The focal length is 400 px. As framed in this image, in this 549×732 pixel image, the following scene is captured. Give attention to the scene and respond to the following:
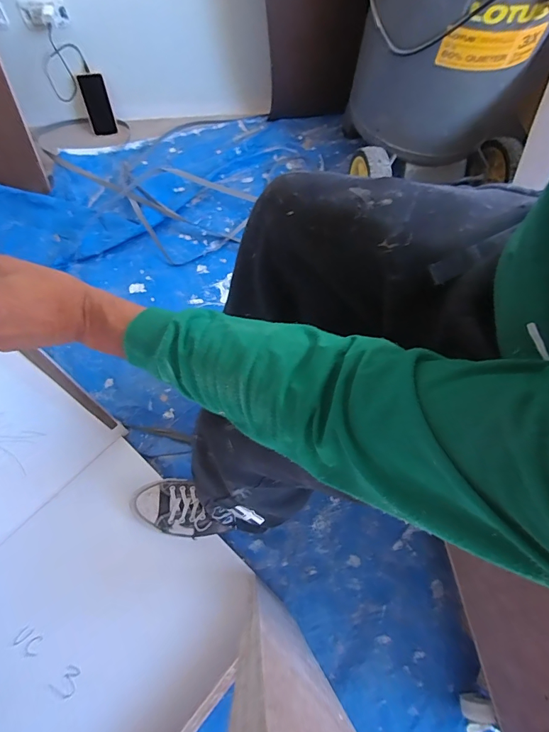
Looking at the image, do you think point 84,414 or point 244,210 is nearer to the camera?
point 84,414

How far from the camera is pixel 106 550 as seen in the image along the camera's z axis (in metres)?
0.784

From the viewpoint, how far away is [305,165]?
1225 mm

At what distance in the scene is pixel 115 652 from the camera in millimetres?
698

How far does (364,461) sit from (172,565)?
26.27 inches

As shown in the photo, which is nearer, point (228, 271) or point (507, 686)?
point (507, 686)

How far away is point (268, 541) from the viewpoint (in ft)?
2.611

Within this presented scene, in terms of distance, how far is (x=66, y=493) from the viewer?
806mm

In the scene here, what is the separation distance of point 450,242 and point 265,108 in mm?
1140

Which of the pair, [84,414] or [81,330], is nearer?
[81,330]

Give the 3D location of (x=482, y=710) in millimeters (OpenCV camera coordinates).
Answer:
(339, 560, 654)

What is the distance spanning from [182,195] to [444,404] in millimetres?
1124

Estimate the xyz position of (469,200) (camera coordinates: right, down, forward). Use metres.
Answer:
(0.226, -0.193, 0.468)

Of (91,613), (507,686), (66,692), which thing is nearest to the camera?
(507,686)

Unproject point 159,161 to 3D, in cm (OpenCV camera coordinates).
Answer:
(-34.9, -62.0, 121.9)

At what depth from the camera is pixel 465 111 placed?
2.996 feet

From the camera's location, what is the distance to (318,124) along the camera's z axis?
131.0 cm

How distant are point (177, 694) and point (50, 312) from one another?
0.659m

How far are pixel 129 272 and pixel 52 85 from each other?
574 millimetres

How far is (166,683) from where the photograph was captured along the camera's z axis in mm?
669

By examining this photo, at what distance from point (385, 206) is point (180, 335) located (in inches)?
11.35

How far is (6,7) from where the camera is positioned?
3.212ft

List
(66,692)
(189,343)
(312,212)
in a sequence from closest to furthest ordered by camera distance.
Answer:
(189,343)
(312,212)
(66,692)
